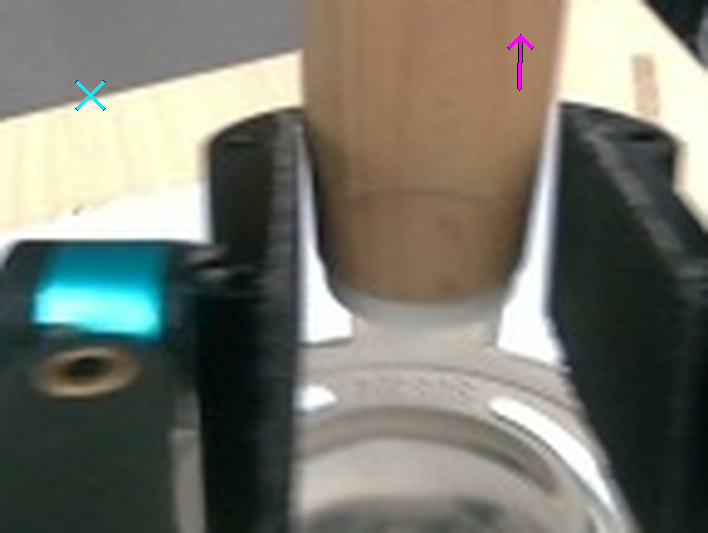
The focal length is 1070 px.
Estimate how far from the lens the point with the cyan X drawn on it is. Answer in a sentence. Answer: Looking through the camera, the point with the cyan X drawn on it is about 151.0 cm away.
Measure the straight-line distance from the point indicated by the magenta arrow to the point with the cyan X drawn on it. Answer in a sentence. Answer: The real-world distance between the point indicated by the magenta arrow and the point with the cyan X drawn on it is approximately 148.7 cm.
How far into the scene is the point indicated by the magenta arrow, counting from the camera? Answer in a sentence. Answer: The point indicated by the magenta arrow lies at roughly 9.6 cm from the camera.
